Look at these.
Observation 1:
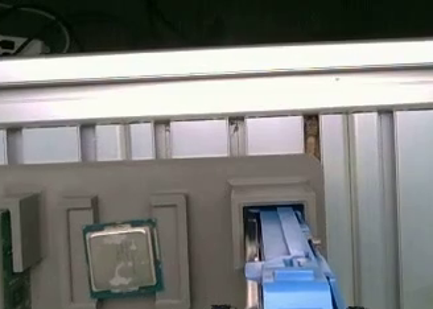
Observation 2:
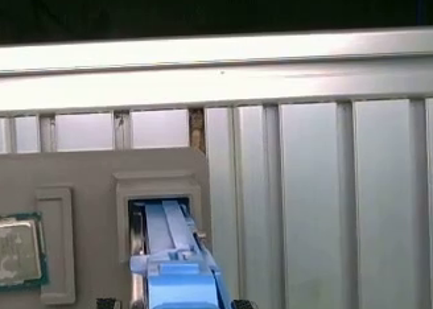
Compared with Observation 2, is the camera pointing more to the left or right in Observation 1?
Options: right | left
left
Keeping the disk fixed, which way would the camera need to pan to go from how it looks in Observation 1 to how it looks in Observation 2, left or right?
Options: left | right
right
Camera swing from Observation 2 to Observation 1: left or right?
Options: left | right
left
